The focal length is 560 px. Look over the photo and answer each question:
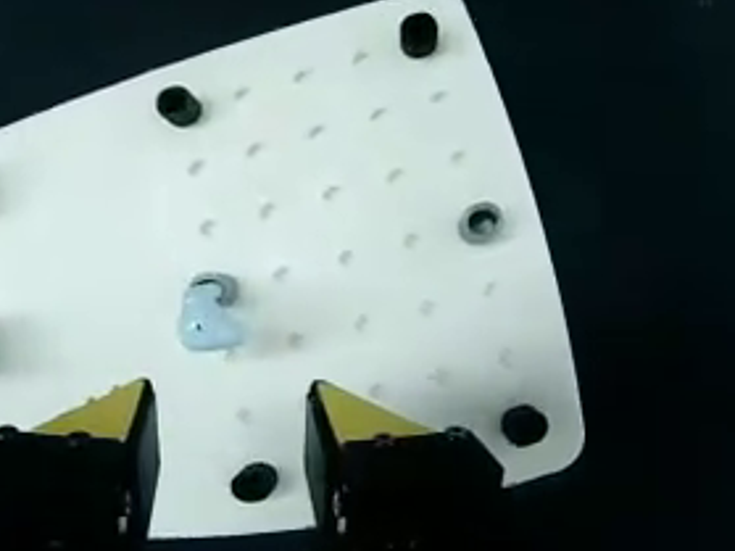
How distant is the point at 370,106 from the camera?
16.7cm

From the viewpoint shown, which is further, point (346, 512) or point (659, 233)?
point (659, 233)

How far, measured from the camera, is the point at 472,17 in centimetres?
17.4

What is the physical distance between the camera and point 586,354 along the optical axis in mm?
168

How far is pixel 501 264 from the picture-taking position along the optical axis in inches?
6.44

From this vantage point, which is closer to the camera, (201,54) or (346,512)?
(346,512)

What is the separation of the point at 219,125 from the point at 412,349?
0.304ft

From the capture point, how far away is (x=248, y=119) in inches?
6.65

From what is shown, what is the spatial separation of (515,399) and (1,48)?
24.0 cm

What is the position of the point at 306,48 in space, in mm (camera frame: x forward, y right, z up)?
(169, -18, 73)

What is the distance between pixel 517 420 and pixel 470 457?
68 mm

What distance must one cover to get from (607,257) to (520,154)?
44mm

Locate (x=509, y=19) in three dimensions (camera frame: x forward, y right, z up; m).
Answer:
(0.174, 0.053, 0.084)

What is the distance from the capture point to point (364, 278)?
6.51 inches

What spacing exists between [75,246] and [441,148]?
0.411 feet

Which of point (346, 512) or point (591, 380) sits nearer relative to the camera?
point (346, 512)

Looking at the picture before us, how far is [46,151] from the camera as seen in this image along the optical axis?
17.2 centimetres

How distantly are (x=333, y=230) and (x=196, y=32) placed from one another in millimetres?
90

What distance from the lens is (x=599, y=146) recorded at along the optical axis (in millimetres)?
170

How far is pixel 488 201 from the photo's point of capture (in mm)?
153

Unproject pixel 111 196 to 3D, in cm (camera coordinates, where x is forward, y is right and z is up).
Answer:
(17.0, -8.5, 2.5)
